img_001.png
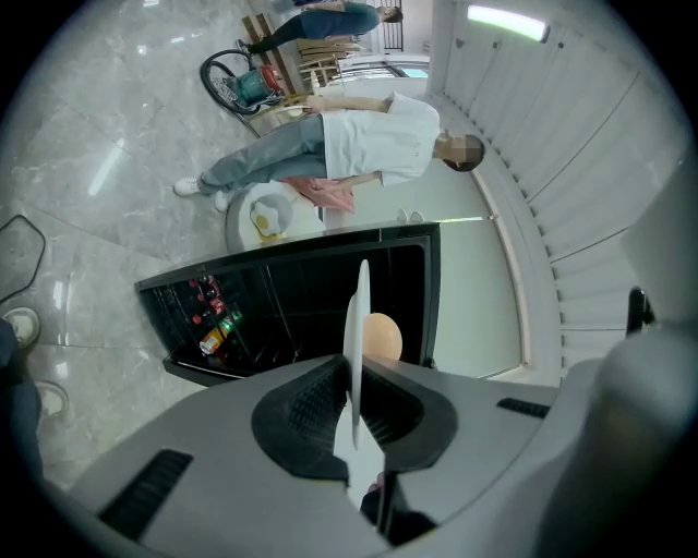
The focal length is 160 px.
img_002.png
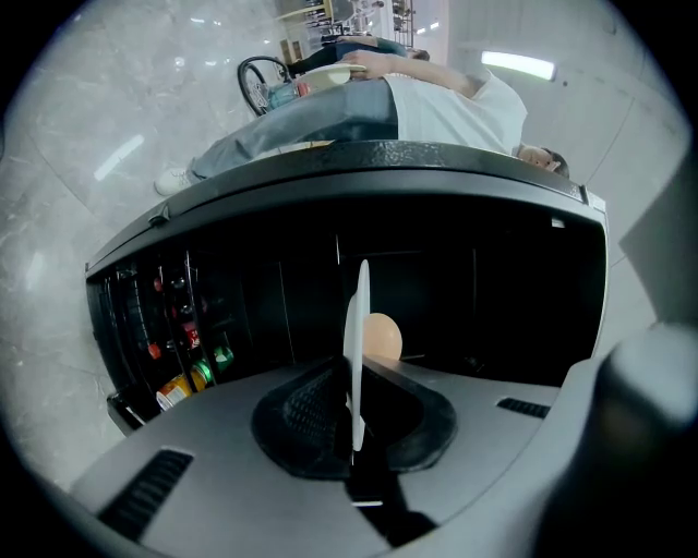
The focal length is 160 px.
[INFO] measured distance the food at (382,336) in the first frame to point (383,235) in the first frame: 176 mm.
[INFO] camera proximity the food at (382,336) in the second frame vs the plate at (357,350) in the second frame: The plate.
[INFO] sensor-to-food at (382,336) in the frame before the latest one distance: 122 mm.
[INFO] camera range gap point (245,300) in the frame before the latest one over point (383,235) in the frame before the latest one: 389 mm.
